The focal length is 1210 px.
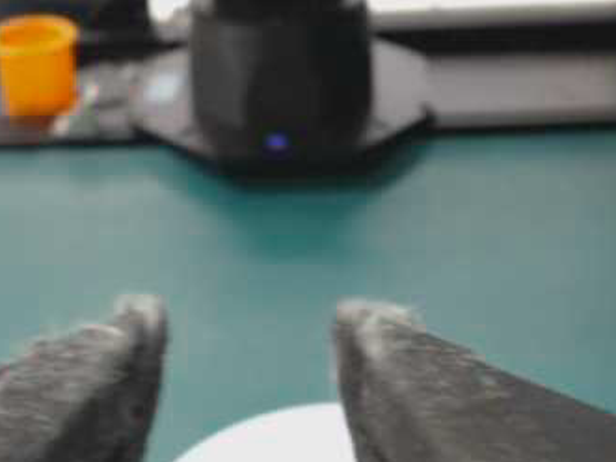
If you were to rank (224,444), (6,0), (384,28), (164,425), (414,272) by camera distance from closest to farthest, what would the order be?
(224,444), (164,425), (414,272), (384,28), (6,0)

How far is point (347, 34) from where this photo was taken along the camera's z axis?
2.452ft

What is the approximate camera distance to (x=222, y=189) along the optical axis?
763 millimetres

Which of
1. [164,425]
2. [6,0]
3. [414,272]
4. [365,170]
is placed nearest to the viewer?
[164,425]

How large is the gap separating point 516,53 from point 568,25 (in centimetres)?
4.7

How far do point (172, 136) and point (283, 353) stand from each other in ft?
0.717

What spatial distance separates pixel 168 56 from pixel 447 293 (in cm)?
32.8

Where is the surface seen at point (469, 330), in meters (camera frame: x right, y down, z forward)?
(0.084, 0.052, 0.631)

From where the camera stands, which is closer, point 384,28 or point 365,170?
point 365,170

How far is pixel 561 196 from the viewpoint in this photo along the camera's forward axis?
754mm

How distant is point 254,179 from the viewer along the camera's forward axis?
77.2 cm

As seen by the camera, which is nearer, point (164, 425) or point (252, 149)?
point (164, 425)

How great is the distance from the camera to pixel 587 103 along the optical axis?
860 mm

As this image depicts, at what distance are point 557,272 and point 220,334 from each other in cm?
19.3

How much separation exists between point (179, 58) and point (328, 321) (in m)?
0.312

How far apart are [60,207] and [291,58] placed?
16.9 cm

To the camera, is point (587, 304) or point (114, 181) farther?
point (114, 181)

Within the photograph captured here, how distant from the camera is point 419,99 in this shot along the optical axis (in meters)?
0.810

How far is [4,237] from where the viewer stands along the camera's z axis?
0.715 meters

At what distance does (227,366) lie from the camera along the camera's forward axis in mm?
605

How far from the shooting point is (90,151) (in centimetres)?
81.1

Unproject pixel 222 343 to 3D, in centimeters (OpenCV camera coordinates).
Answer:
(-4.4, 5.8, 62.2)

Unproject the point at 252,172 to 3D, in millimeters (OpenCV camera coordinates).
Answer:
(-35, -37, 764)
